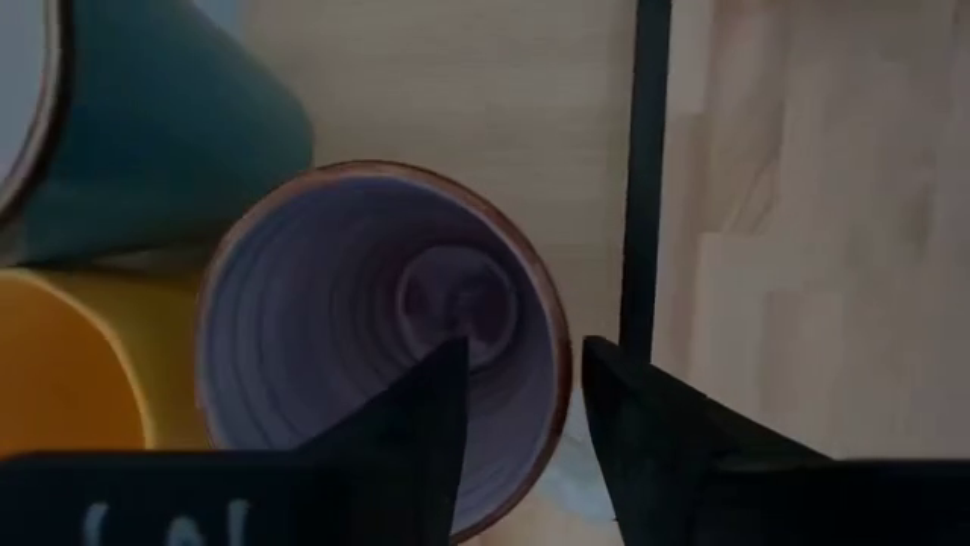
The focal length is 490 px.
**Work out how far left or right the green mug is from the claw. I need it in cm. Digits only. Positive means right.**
-9.0

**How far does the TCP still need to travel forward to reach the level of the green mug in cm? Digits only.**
2.5

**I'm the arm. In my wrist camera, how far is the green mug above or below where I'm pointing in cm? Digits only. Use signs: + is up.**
+4.9

